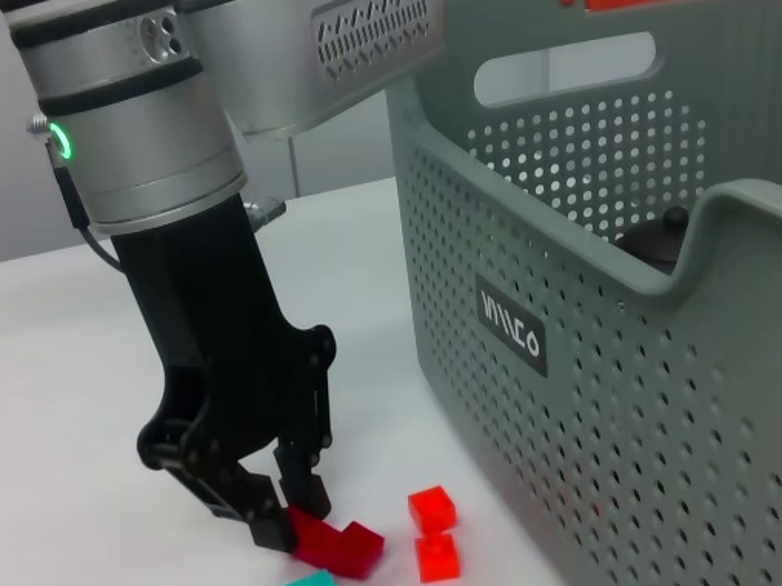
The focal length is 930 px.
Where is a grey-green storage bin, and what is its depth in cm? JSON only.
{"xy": [684, 428], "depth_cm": 25.3}
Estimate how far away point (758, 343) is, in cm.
21.7
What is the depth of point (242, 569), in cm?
38.6
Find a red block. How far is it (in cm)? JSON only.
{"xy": [434, 511], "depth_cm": 39.2}
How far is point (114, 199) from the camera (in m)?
0.308
